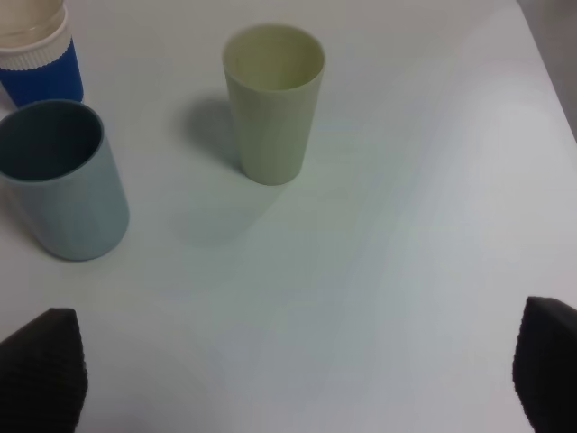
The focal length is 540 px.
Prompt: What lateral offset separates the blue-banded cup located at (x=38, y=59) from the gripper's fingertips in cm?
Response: left by 19.2 centimetres

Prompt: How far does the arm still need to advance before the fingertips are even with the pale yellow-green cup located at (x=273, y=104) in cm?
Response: 26.2 centimetres

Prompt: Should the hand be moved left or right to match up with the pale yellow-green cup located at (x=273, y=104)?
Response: left

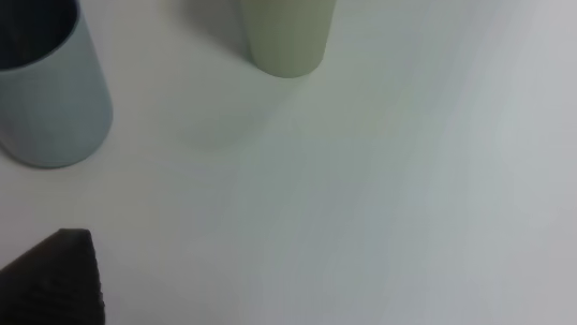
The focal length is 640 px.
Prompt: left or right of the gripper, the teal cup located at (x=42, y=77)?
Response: left

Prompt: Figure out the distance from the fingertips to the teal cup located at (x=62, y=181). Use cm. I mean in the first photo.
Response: 24.6 centimetres

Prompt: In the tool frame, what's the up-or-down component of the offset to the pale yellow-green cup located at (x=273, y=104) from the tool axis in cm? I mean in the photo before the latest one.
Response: up by 0.7 centimetres

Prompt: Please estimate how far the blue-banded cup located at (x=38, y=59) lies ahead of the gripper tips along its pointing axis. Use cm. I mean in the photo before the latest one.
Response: 33.4 centimetres

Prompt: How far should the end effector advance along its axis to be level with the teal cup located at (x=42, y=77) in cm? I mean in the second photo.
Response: 20.5 centimetres

